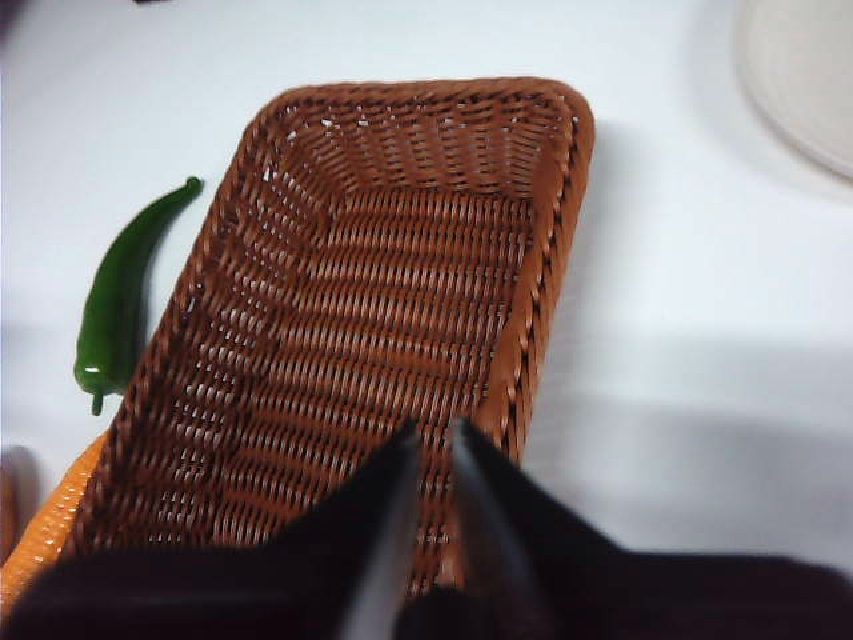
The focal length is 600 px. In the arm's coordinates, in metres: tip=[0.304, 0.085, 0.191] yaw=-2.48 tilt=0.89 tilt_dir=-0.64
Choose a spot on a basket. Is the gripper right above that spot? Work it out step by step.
Basket: pixel (368, 286)
Going straight down, the gripper lands at: (549, 554)
Offset right in the image ≈ -0.086 m
Offset up in the image ≈ 0.138 m
Image right, in the arm's axes = (cos(yaw), sin(yaw)) = (cos(-2.48), sin(-2.48)) = (-0.789, -0.614)
Image up, in the arm's axes = (-sin(yaw), cos(yaw)) = (0.614, -0.789)
Move = offset right × image right + offset up × image up = -0.086 × (-0.789, -0.614) + 0.138 × (0.614, -0.789) = (0.153, -0.056) m
New position = tip + move = (0.304, 0.085) + (0.153, -0.056) = (0.457, 0.029) m
Distance to move = √(0.153² + (-0.056)²) = 0.163 m
Lined up (within 0.02 m)? 0.163 ≥ 0.02, so no
